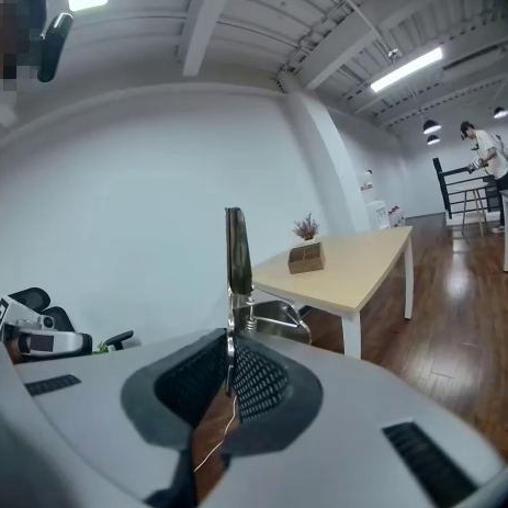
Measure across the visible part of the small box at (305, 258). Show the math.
Real size: about 18.6 cm
Edges: (289, 261), (323, 255)
Size in pixels = sqrt((323 - 289)^2 + (261 - 255)^2) = 35 px
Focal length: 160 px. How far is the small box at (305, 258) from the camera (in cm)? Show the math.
Distance = focal length * real size / size in pixels = 160 * 18.6 / 35 = 85.0 cm
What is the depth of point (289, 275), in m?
0.863
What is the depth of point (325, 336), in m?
1.259
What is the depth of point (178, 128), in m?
1.081
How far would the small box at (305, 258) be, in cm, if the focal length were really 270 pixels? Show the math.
Distance = focal length * real size / size in pixels = 270 * 18.6 / 35 = 143.5 cm
